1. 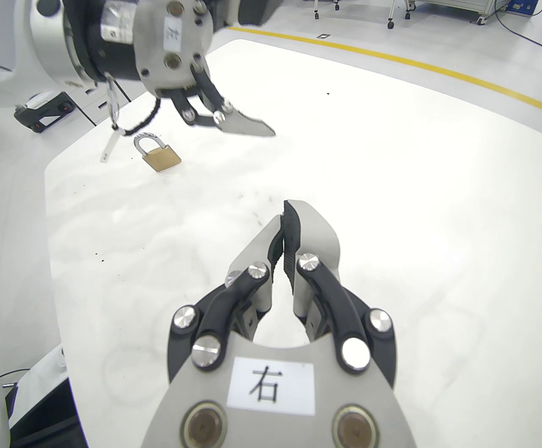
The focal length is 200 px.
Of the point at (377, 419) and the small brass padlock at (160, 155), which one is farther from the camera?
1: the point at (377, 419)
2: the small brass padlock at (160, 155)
2: the small brass padlock at (160, 155)
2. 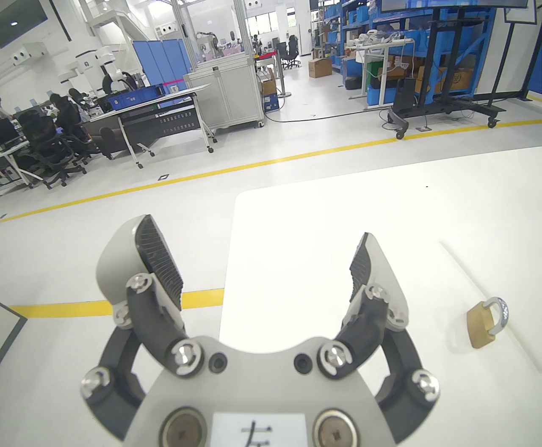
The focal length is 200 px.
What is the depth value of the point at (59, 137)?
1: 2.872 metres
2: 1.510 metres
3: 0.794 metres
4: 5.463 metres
1: 2.872 metres
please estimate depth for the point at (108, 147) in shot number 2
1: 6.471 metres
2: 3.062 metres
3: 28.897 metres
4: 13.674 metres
2: 3.062 metres
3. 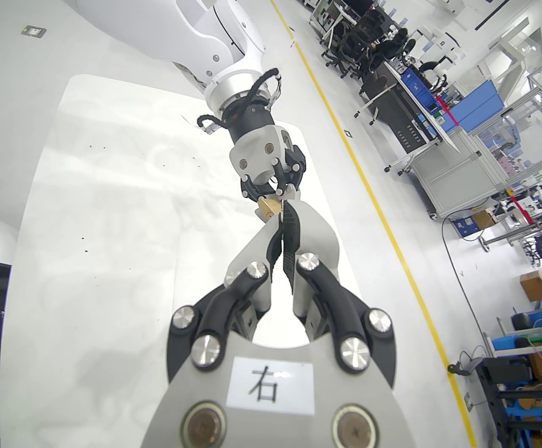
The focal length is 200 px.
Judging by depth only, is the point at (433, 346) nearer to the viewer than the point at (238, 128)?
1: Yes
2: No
2: No
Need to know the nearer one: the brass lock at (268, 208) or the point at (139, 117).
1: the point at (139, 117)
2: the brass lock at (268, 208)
2: the brass lock at (268, 208)
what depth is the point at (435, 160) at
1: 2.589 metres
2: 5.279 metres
1: 2.589 metres
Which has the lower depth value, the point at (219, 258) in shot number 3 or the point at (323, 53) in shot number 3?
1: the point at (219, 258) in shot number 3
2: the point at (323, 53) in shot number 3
1: the point at (219, 258) in shot number 3
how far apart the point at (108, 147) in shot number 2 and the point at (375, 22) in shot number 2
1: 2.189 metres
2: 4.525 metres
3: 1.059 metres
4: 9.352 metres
2: 4.525 metres
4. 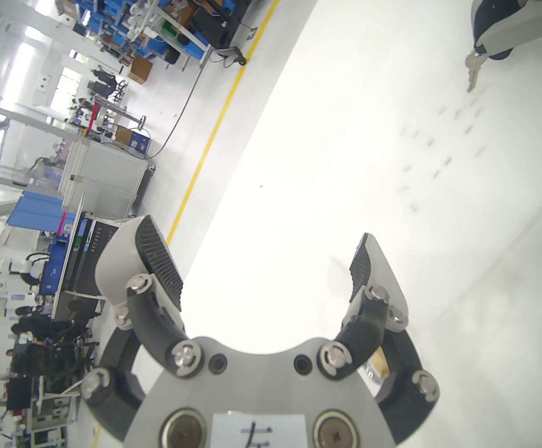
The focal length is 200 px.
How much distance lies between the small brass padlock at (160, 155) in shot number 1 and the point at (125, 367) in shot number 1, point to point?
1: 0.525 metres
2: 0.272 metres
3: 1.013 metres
2: 0.272 metres
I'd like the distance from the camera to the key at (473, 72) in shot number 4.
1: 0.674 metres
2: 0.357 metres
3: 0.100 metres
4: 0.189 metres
4: 0.189 metres
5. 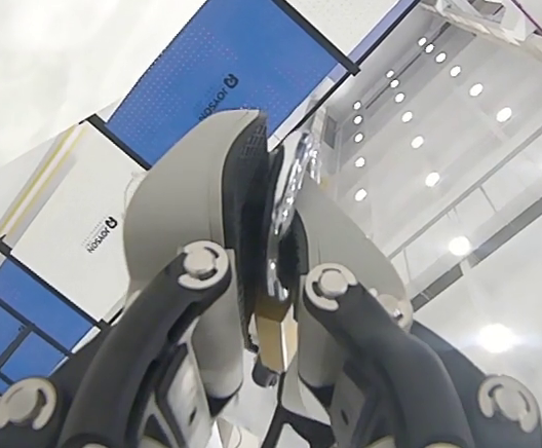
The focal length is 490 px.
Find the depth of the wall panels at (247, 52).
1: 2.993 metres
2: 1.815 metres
1: 2.993 metres
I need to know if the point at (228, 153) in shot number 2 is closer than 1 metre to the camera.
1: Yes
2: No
2: No
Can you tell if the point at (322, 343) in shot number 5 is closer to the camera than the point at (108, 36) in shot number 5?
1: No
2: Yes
2: Yes
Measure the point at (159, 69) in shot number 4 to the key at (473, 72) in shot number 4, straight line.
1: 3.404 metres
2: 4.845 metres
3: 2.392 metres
2: 4.845 metres
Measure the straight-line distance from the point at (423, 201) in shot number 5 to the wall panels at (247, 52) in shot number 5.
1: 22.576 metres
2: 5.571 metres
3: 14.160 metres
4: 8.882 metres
2: 5.571 metres
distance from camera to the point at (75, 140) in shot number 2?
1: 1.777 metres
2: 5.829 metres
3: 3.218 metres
3: 3.218 metres
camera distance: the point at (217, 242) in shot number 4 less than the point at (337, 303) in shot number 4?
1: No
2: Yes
1: No
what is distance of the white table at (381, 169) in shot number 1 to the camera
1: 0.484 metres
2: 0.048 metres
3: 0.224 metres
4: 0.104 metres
3: 0.224 metres
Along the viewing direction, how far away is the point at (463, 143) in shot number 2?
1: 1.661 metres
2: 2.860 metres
1: 1.661 metres
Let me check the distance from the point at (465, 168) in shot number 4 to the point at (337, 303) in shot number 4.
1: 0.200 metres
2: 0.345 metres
1: 0.200 metres
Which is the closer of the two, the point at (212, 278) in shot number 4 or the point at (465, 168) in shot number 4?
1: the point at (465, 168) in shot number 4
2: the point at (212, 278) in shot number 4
1: the point at (465, 168) in shot number 4
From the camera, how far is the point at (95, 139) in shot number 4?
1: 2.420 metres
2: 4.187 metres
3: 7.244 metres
1: 2.420 metres
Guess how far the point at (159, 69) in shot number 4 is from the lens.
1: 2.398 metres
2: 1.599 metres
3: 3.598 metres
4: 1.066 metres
3: 3.598 metres
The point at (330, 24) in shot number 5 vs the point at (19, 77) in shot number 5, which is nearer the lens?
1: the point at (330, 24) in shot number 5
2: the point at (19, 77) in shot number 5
2: the point at (19, 77) in shot number 5
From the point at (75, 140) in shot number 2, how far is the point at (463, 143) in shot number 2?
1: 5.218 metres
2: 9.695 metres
1: 5.218 metres
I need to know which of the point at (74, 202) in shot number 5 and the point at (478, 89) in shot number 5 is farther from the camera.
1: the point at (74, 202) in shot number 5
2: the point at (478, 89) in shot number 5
2: the point at (478, 89) in shot number 5
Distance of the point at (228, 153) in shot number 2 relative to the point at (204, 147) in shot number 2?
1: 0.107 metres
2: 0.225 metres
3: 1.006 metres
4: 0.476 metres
4: 0.476 metres
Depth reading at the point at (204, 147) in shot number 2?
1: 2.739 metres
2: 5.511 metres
1: 2.739 metres
